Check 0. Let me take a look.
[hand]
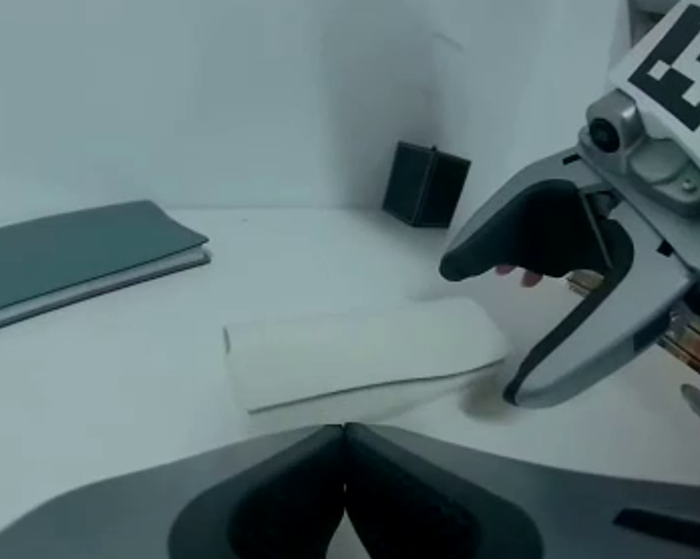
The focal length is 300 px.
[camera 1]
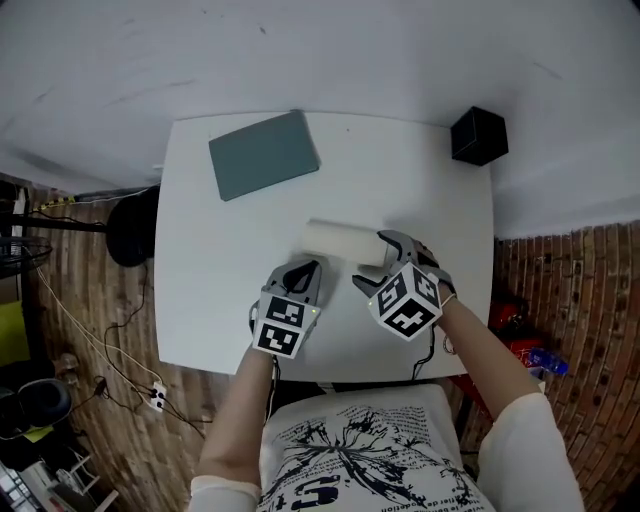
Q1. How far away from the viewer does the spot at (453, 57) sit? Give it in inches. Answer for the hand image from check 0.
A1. Approximately 18.1 in

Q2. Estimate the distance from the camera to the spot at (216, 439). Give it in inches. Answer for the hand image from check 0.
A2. Approximately 4.7 in

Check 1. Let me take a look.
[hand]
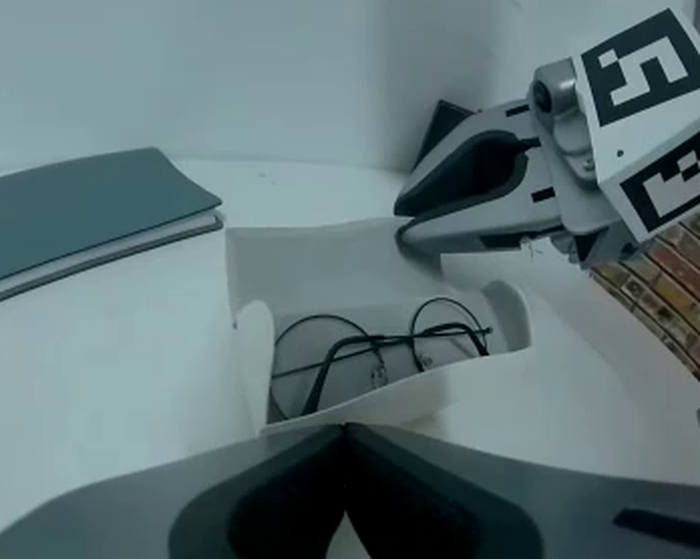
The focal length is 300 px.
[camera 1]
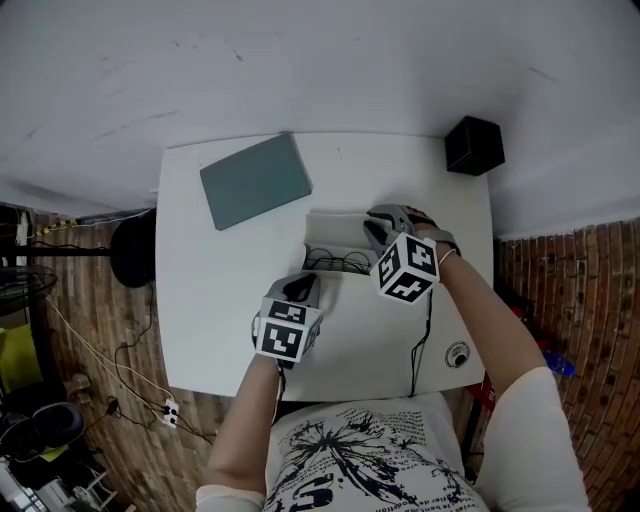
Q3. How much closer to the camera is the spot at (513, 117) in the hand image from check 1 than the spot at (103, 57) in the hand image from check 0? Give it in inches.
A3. 2.1 in

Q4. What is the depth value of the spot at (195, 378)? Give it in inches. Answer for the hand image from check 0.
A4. Approximately 5.7 in

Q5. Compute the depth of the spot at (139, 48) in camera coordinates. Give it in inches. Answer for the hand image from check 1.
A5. Approximately 8.2 in

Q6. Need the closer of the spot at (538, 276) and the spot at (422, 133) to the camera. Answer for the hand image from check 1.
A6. The spot at (538, 276)

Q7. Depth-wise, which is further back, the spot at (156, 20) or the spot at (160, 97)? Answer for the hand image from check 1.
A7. The spot at (160, 97)

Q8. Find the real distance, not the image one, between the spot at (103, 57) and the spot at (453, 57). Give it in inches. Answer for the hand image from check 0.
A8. Approximately 20.8 in

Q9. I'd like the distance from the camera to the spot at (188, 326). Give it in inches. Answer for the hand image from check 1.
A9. Approximately 5.7 in

